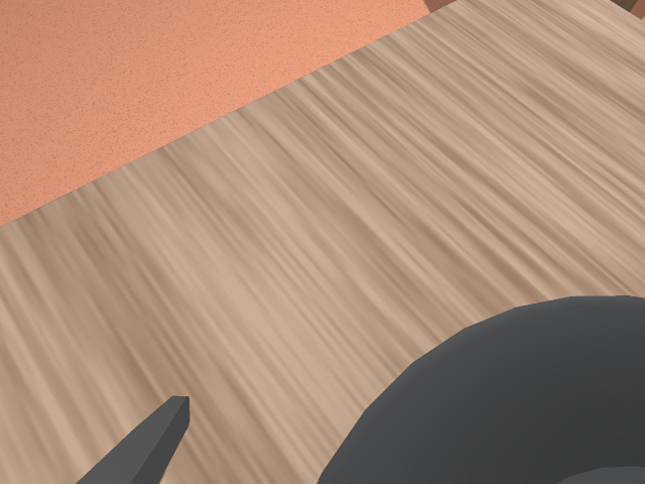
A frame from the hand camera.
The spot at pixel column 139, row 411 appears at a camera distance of 117 mm.
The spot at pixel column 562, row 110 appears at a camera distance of 183 mm.
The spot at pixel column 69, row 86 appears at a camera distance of 1447 mm.
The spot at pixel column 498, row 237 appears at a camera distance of 151 mm.
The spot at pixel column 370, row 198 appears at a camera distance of 155 mm.
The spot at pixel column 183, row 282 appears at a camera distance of 135 mm.
